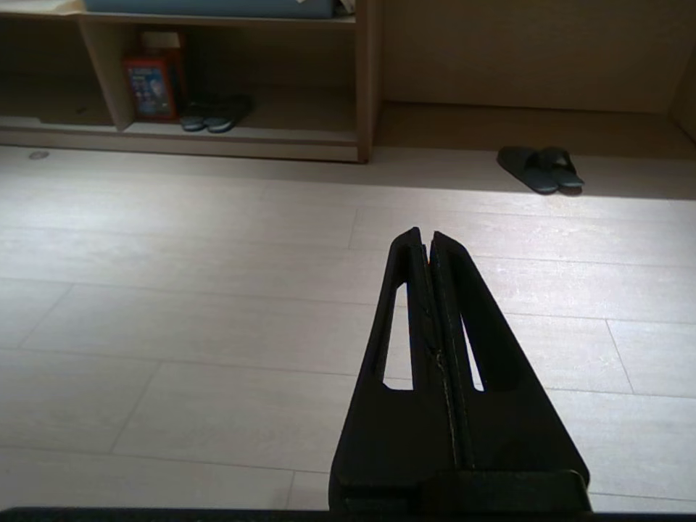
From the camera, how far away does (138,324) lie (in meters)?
1.045

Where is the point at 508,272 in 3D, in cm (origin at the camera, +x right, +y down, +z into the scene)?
(39.4, 2.9, 111.5)

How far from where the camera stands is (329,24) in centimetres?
131.2

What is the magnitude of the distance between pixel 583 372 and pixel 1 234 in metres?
1.468

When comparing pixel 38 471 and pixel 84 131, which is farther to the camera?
pixel 84 131

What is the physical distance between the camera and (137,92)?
1.623 meters

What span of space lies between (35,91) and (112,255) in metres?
1.093

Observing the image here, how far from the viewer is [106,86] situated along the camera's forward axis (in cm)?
152.3

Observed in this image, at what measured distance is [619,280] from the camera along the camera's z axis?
1077 millimetres

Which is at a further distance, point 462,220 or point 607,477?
point 462,220

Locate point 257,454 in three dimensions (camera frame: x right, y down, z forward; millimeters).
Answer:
(-150, 323, 796)

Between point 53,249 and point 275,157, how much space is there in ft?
2.239

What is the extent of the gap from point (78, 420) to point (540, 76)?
1827 millimetres

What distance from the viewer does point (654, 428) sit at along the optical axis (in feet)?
2.584

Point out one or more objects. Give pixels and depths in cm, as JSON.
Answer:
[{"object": "slippers", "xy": [539, 173], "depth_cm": 142.4}, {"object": "shoe shelf", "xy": [272, 148], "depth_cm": 156.3}]

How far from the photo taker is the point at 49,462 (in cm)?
80.8

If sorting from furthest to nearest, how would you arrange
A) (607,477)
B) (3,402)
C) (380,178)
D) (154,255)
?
(380,178) > (154,255) > (3,402) > (607,477)

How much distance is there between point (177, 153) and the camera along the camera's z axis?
1623mm
